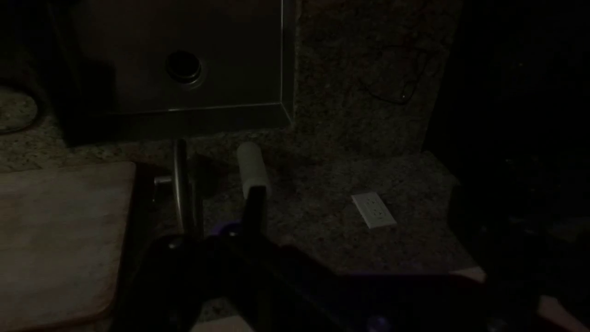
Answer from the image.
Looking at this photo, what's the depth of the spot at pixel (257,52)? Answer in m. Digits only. 0.88
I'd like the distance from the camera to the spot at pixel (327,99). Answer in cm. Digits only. 83
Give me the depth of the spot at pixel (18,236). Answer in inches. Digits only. 25
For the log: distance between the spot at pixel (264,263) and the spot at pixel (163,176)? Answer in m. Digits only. 0.75
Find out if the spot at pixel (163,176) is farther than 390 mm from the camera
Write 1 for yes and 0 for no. 1
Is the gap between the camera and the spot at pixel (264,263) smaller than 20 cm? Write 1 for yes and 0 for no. 1
